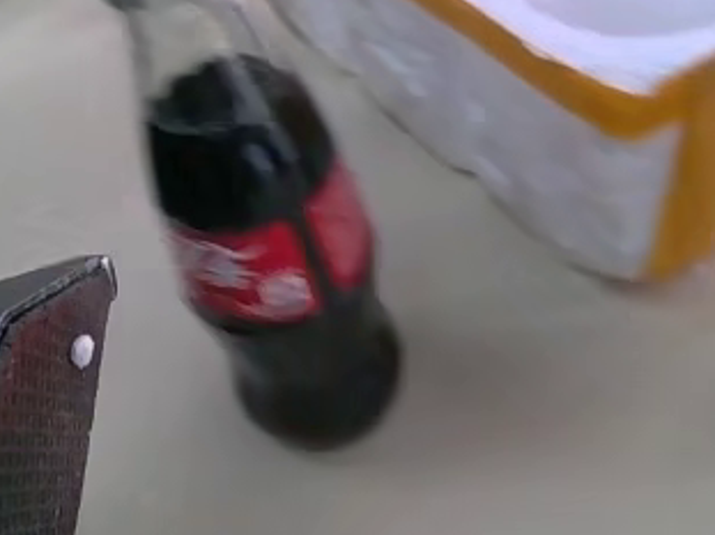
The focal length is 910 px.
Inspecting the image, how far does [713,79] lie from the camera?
230 millimetres

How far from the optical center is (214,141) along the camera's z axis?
20.1 cm

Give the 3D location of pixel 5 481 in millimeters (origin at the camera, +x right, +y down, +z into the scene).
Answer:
(-28, 17, 70)

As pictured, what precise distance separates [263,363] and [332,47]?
0.17m

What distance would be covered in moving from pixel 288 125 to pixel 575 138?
8.5 cm

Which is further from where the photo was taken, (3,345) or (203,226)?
(203,226)

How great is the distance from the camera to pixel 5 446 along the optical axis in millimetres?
70

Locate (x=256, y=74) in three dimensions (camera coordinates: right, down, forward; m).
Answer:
(-0.022, -0.043, 0.199)

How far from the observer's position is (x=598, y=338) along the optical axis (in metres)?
0.31

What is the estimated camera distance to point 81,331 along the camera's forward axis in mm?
90

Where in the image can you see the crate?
(605, 26)

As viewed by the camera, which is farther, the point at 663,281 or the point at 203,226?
the point at 663,281

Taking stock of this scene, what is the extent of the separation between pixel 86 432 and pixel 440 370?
0.23 metres

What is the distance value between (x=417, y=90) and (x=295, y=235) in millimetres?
126

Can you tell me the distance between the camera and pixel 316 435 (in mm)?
282

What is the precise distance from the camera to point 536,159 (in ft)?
0.91

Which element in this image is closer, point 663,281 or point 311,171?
point 311,171

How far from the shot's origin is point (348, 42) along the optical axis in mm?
352
